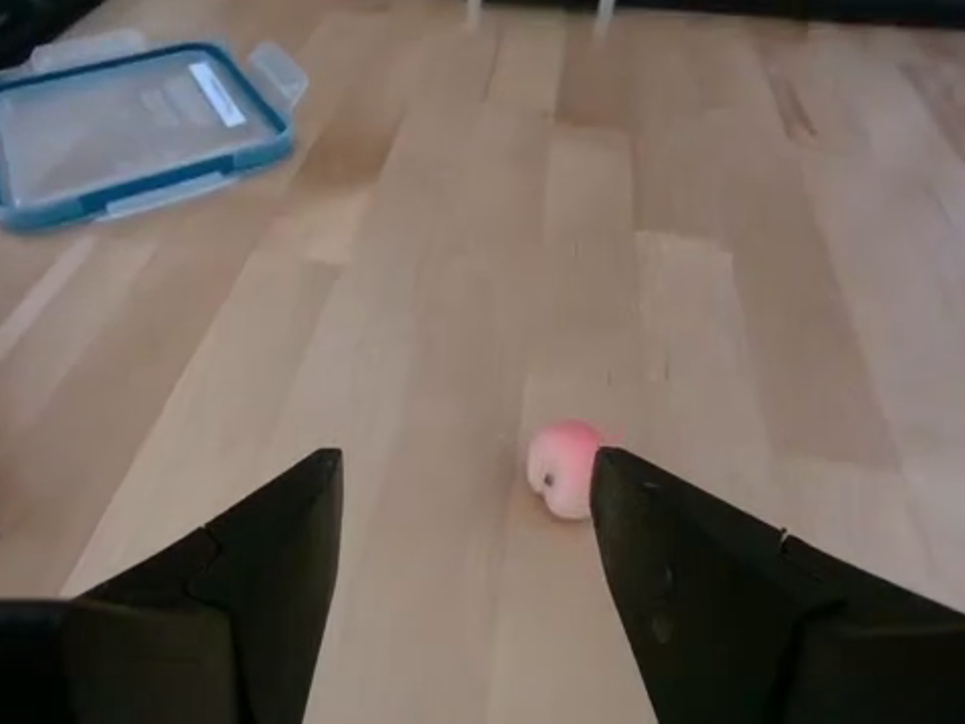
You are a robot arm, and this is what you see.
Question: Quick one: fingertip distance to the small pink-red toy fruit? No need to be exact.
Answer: Distance from the fingertips to the small pink-red toy fruit: 0.12 m.

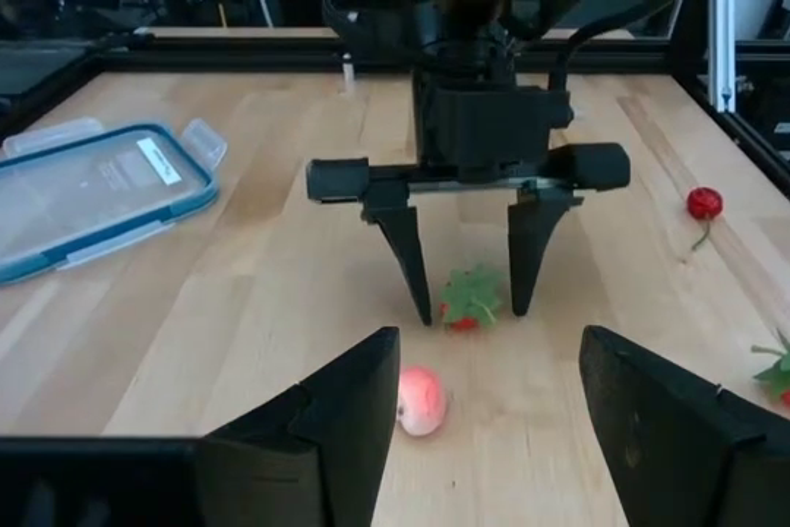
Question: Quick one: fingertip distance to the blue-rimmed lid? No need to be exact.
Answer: Distance from the fingertips to the blue-rimmed lid: 0.41 m.

